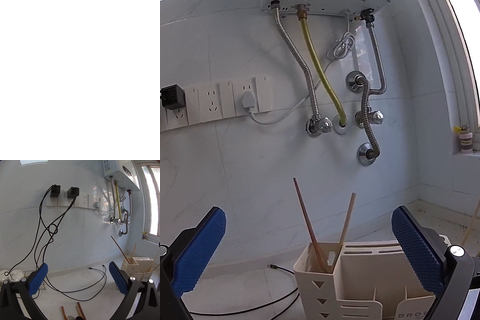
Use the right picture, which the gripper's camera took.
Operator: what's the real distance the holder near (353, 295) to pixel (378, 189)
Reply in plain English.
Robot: That's roughly 0.387 m.
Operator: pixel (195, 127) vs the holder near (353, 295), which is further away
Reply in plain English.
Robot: pixel (195, 127)
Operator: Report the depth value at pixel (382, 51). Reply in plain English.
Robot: Somewhere near 0.578 m.
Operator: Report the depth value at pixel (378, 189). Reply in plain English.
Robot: It's roughly 0.615 m from the lens.
